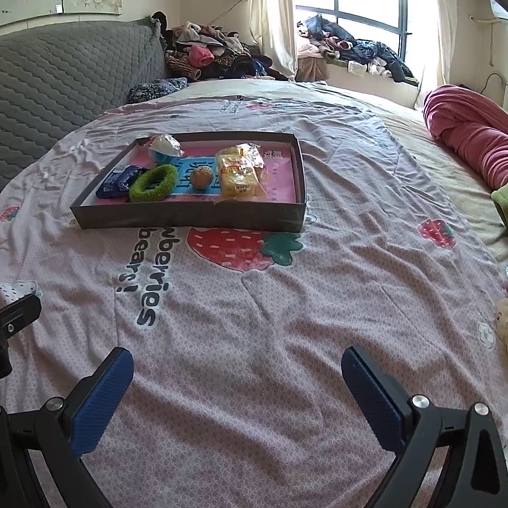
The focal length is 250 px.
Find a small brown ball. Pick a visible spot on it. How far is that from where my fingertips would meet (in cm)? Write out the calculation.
Where the fingertips would meet: at (241, 345), depth ≈ 12.9 cm
Small brown ball: at (201, 178), depth ≈ 30.8 cm
Ahead = object depth - fingertip depth = 30.8 - 12.9 = 17.9 cm
Right of the fingertips ≈ -5.0 cm
Down from the fingertips ≈ -16.3 cm
Distance = √(ahead² + right² + down²) = √(17.9² + (-5.0)² + (-16.3)²) = 24.7 cm
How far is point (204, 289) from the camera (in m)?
0.21
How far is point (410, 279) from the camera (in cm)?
20.9
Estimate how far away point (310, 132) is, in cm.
45.0
